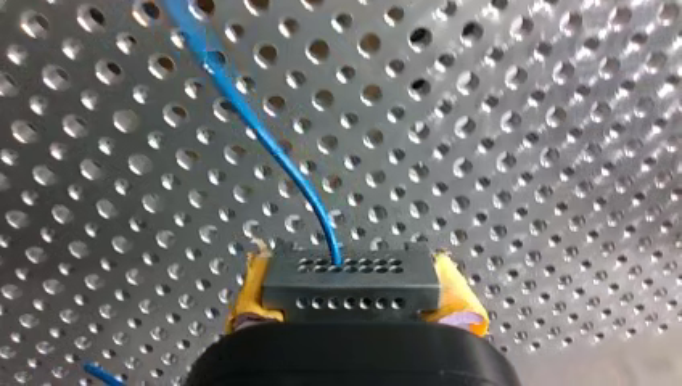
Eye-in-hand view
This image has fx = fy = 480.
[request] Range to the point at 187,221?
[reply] The camera is 0.23 meters from the point at 187,221.
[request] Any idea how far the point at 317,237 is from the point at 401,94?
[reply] I get 0.08 meters.
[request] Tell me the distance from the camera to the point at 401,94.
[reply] Approximately 0.20 meters.
